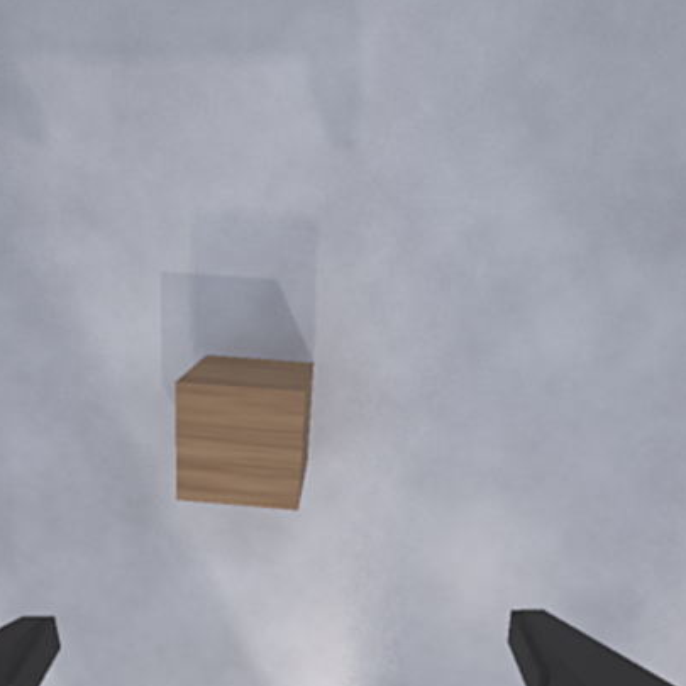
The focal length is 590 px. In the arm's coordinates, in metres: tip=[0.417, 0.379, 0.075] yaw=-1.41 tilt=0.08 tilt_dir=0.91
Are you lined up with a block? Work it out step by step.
Block: pixel (243, 431)
Spot straight below the gripper: (320, 417)
Gap right in the image ≈ -0.027 m
Gap up in the image ≈ 0.010 m, ignoring height (the point only appears below the landing spot because of the viewpoint)
Image right, in the arm's axes = (cos(yaw), sin(yaw)) = (cos(-1.41), sin(-1.41)) = (0.160, -0.987)
Image up, in the arm's axes = (-sin(yaw), cos(yaw)) = (0.987, 0.160)
Move = gap right · image right + gap up · image up = -0.027 · (0.160, -0.987) + 0.010 · (0.987, 0.160) = (0.006, 0.028) m
New position = tip + move = (0.417, 0.379) + (0.006, 0.028) = (0.423, 0.407) m
Distance to move = √(0.006² + 0.028²) = 0.029 m
Lined up (within 0.02 m)? 0.029 ≥ 0.02, so no
